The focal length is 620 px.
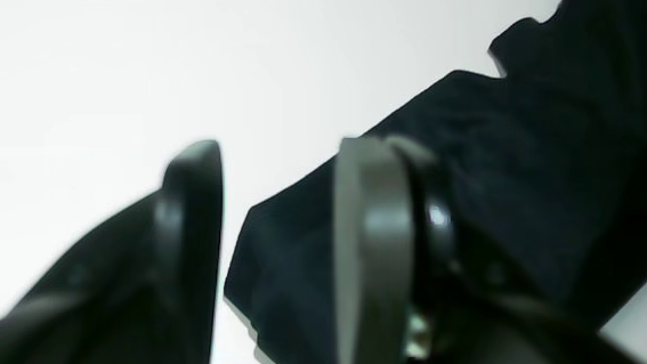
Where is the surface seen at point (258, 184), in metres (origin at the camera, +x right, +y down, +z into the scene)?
(-0.038, 0.002, 0.360)

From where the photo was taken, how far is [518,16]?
17.41 inches

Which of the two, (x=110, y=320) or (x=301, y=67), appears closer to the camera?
(x=110, y=320)

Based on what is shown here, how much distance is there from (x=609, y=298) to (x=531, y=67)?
0.498 feet

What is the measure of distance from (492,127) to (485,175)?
0.04 m

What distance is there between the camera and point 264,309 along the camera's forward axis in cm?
32.5

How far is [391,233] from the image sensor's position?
90mm

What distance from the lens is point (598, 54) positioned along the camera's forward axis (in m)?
0.41

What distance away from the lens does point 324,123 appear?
1.254ft

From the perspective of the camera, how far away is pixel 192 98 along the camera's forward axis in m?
0.37

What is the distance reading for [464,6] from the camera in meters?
0.44

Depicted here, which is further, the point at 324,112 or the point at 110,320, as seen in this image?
the point at 324,112

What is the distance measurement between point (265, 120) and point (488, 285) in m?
0.30

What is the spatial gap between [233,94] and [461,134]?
0.453ft

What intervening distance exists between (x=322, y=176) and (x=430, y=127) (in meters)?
0.07

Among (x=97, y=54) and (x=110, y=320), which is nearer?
(x=110, y=320)

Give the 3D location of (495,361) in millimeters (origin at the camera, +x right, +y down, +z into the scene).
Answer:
(22, 23, 77)

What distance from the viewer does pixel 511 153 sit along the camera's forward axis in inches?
14.35

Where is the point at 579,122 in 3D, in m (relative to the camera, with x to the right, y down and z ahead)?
(0.155, -0.035, 0.385)

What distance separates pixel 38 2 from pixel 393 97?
0.730 feet

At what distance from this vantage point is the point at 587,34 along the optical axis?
417 mm
